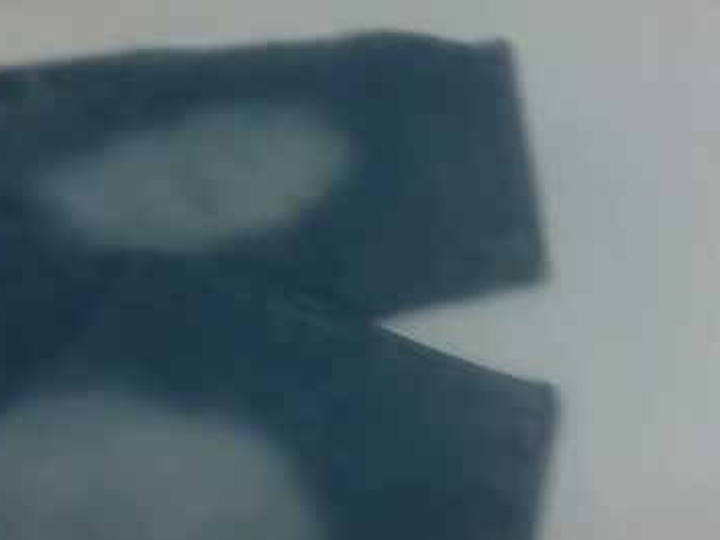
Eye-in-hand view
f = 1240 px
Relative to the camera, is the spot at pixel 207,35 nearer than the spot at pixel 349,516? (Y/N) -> N.
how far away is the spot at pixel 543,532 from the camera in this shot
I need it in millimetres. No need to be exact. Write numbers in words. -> Four hundred ninety-two millimetres.
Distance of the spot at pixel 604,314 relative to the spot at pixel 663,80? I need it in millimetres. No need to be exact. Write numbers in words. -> One hundred sixty-four millimetres.
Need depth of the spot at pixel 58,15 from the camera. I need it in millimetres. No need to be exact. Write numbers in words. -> Seven hundred eighty-five millimetres.
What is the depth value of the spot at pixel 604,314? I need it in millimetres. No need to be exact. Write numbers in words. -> Five hundred sixty-one millimetres.
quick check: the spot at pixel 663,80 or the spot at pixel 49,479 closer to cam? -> The spot at pixel 49,479.
